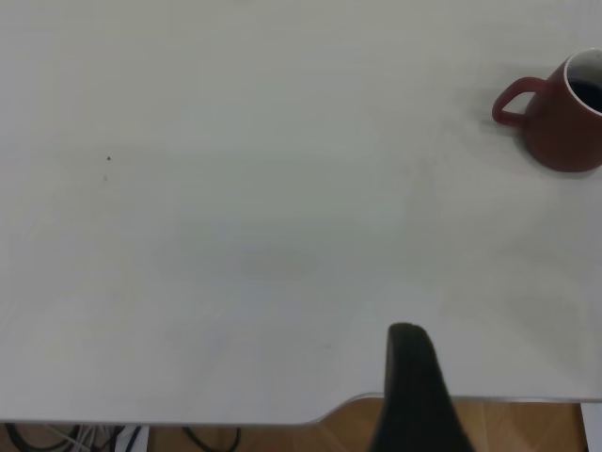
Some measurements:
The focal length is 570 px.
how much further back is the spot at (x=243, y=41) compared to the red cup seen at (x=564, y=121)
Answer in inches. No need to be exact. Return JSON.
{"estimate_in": 4}
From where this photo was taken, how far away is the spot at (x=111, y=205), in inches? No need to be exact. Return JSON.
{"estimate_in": 20}
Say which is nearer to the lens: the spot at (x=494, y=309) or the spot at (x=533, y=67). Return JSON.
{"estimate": "spot at (x=494, y=309)"}
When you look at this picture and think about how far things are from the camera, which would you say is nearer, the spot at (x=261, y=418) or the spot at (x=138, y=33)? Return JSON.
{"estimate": "spot at (x=261, y=418)"}
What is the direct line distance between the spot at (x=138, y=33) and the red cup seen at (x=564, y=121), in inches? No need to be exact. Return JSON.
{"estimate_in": 17}
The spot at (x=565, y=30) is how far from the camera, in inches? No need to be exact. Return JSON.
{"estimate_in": 26}
